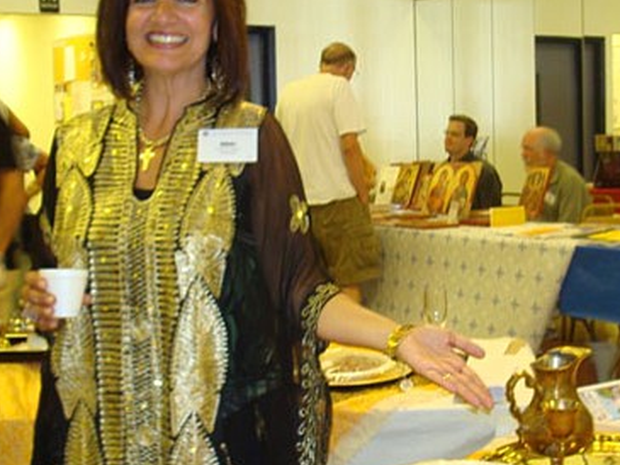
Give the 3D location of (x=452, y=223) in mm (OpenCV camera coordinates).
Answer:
(707, -46, 5955)

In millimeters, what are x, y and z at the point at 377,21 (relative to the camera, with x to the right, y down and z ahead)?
(595, -1852, 10562)

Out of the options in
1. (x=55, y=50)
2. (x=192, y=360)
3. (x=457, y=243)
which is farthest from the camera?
(x=55, y=50)

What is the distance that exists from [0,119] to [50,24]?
5.57 m

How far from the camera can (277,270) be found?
6.36 ft

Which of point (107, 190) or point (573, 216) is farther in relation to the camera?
point (573, 216)

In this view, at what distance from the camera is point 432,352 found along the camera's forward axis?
1710 mm

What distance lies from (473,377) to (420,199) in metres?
4.88

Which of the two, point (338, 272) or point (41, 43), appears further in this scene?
point (41, 43)

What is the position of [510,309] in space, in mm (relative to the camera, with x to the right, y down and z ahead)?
(863, 334, 5158)

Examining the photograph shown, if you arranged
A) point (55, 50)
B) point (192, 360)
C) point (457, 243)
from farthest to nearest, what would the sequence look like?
point (55, 50) > point (457, 243) > point (192, 360)

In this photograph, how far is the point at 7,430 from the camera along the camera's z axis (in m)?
2.54

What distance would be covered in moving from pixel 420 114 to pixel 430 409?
8455 millimetres

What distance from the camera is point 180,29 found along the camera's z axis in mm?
1925

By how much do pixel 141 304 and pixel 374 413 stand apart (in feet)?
2.56

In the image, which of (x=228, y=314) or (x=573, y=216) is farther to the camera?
(x=573, y=216)

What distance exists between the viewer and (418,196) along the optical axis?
6.54 m

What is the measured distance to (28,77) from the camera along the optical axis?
31.2 feet

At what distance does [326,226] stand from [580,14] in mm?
4222

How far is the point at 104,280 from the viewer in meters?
1.91

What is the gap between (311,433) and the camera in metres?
1.98

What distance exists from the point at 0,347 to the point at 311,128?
10.6 ft

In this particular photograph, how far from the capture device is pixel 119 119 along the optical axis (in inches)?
79.7
